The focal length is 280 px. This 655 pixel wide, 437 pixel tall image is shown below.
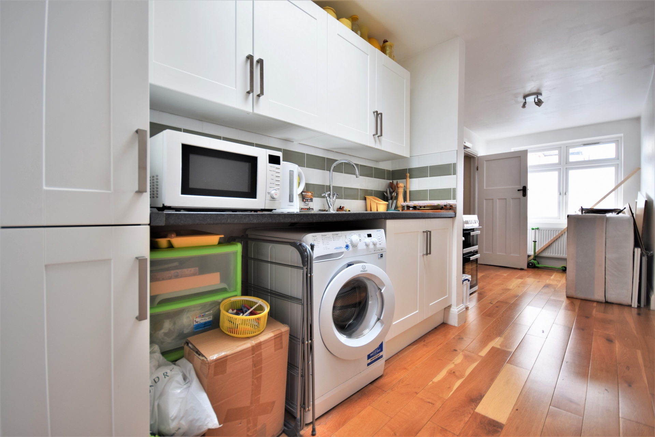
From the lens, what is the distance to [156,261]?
1.04 m

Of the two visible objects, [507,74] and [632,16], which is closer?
[632,16]

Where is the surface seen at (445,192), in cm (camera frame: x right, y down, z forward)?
(102, -23, 242)

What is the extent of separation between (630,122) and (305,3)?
18.9 feet

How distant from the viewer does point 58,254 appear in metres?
0.66

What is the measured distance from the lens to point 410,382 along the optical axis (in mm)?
1529

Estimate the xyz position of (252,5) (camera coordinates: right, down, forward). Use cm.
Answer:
(-37, -106, 138)

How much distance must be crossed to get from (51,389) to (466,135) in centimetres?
588

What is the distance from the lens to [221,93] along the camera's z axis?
1.30 metres

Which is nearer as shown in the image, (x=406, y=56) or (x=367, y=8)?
(x=367, y=8)

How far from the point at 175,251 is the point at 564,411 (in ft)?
6.09

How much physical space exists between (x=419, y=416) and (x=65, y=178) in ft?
5.16

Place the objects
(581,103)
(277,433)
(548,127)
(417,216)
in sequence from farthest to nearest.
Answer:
(548,127) → (581,103) → (417,216) → (277,433)

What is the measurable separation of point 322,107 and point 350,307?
1.20 meters

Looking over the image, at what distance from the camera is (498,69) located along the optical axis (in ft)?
9.71

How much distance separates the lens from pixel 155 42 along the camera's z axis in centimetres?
110

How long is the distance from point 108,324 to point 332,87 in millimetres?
1653

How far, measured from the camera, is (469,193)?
5.14 m

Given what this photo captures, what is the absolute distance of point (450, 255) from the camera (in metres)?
2.37

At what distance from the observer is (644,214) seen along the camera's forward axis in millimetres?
3225

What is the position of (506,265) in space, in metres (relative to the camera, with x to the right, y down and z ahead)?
(3.09, 0.81, 4.79)

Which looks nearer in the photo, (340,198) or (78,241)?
(78,241)

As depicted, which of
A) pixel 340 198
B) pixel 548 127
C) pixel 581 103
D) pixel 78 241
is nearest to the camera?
pixel 78 241
